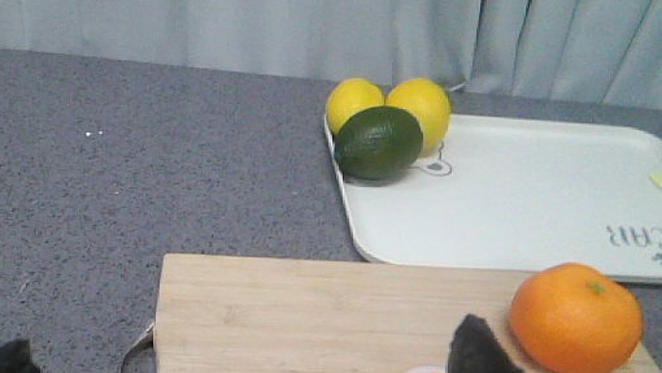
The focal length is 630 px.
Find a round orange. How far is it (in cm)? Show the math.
Position in the image: (578, 322)
Opposite edges: (546, 367), (604, 274)
Size in pixels = sqrt((604 - 546)^2 + (367 - 274)^2) = 110 px
Actual size ≈ 6.9 cm
Distance from the camera = focal length * actual size / size in pixels = 630 * 6.9 / 110 = 39.5 cm
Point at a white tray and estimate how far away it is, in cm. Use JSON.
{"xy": [514, 195], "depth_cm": 59.8}
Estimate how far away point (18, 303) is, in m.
0.427
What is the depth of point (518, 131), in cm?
70.8
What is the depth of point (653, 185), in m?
0.640
